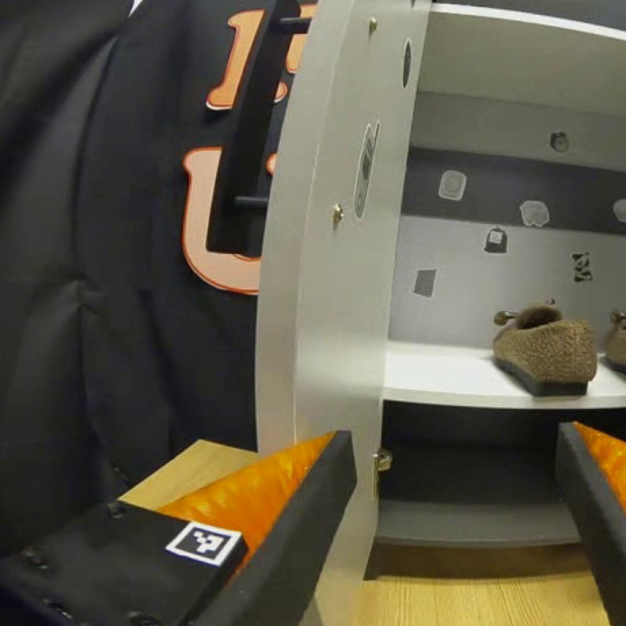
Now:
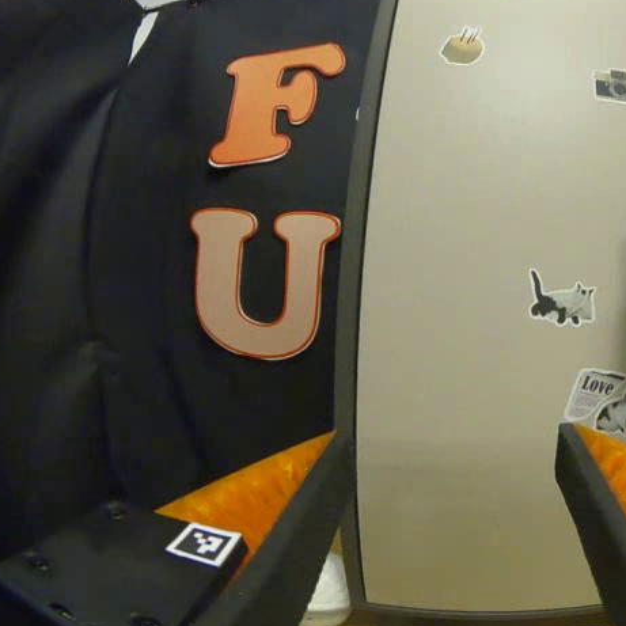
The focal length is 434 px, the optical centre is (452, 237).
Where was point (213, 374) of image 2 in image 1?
[193, 310]
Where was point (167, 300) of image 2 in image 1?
[152, 239]
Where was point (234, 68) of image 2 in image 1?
[235, 21]
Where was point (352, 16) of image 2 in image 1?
out of view
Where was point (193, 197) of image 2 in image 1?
[187, 138]
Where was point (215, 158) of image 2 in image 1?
[212, 101]
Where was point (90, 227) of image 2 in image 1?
[83, 167]
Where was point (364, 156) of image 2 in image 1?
hidden
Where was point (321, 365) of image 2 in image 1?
hidden
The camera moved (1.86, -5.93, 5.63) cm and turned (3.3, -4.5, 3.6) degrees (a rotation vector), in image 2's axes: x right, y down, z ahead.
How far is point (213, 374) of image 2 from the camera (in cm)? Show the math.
In image 1: (193, 310)
Lens distortion: too large to triangulate
Depth: about 77.7 cm
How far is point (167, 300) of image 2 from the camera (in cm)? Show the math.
In image 1: (152, 239)
Lens distortion: too large to triangulate
Depth: about 78.7 cm
